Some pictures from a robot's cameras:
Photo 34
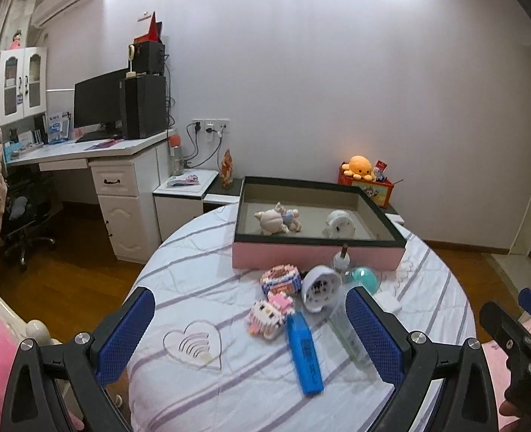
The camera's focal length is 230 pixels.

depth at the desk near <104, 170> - 95.4 centimeters
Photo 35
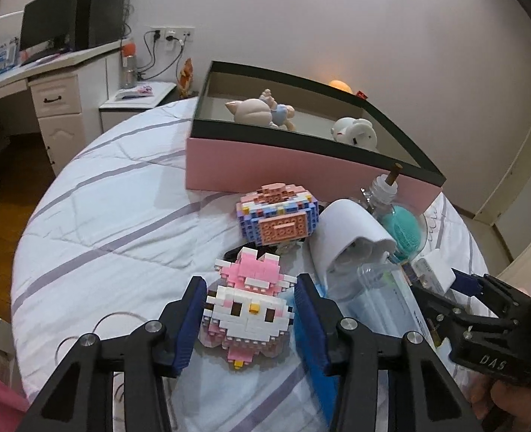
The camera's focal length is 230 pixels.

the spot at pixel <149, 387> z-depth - 4.2 centimeters
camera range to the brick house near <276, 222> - 13.1 centimeters
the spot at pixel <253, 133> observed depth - 15.1 centimeters
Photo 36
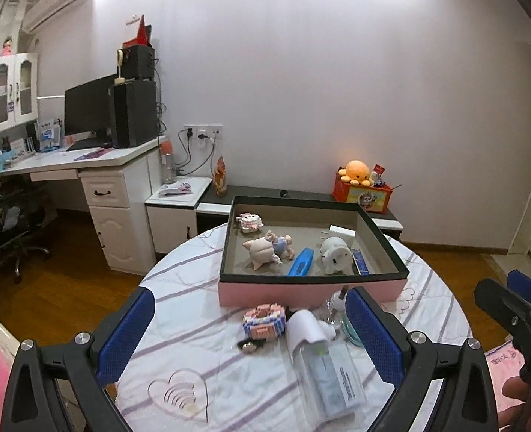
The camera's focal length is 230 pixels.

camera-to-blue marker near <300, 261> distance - 36.0 centimeters
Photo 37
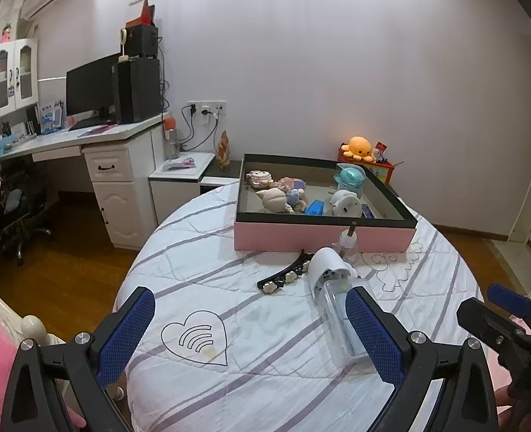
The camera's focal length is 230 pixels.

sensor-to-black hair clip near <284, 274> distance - 27.0 centimeters
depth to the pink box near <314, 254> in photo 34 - 32.6 centimeters
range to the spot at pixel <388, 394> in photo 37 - 14.6 centimeters
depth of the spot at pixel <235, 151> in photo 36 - 138.3 centimeters
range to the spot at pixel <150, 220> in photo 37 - 121.2 centimeters
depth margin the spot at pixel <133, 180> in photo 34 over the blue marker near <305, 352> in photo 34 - 78.3 centimeters
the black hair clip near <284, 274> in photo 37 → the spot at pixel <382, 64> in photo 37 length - 148.2 centimeters
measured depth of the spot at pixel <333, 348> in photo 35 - 6.6 centimeters
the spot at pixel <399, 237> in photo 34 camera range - 34.5 centimeters
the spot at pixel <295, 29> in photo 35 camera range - 92.9 centimeters
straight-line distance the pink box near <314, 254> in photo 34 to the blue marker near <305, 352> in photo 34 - 14.8 centimeters
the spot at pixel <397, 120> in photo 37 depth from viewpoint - 126.5 centimeters
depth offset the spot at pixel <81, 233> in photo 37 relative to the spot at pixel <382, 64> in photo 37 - 21.4 centimeters
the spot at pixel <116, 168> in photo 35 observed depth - 16.5 centimeters
